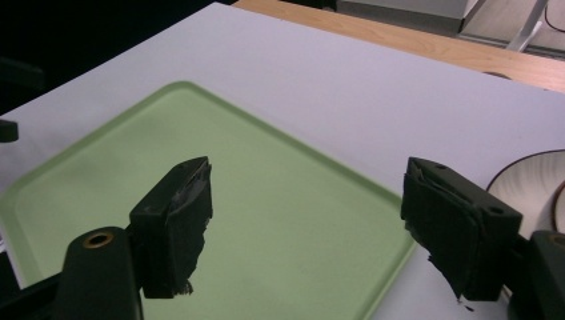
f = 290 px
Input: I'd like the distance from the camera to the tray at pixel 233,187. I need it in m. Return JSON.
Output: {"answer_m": 0.300}
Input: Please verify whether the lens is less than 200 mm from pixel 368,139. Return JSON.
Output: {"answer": false}
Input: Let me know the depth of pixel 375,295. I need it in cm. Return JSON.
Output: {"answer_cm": 21.4}
